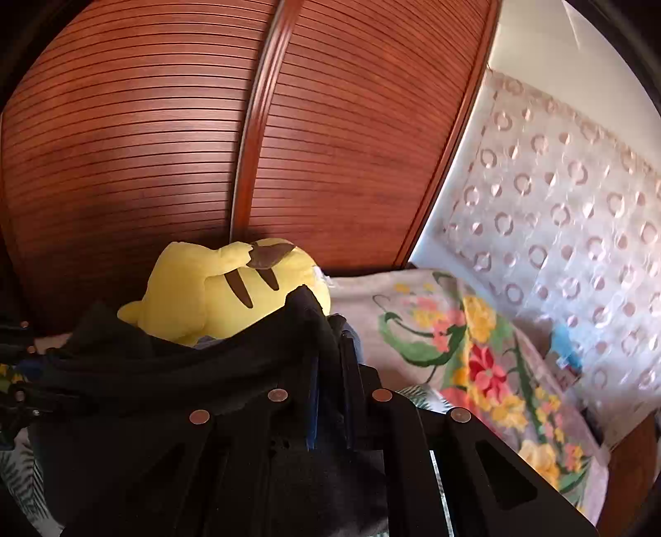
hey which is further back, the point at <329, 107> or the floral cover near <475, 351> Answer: the floral cover near <475, 351>
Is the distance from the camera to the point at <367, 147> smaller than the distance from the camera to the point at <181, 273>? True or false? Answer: false
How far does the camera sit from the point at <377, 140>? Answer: approx. 25.6 inches
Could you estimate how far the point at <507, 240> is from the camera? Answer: approx. 42.5 inches
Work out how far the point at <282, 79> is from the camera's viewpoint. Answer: approx. 16.2 inches
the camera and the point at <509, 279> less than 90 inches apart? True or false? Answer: true
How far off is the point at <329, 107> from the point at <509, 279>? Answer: approx. 46.9 inches
